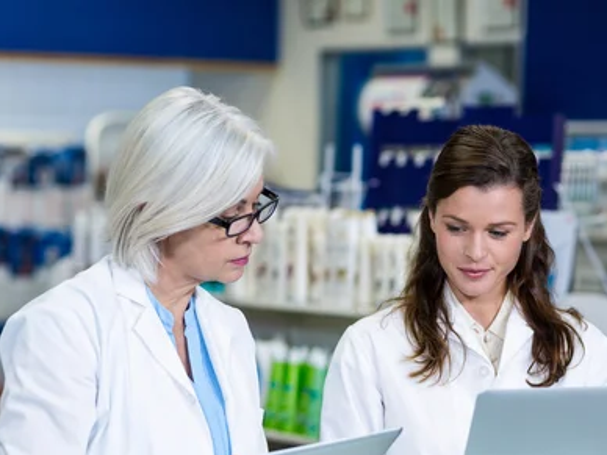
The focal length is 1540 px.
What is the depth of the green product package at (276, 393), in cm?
501.2
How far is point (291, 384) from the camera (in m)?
4.957
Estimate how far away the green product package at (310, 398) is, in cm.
491.4
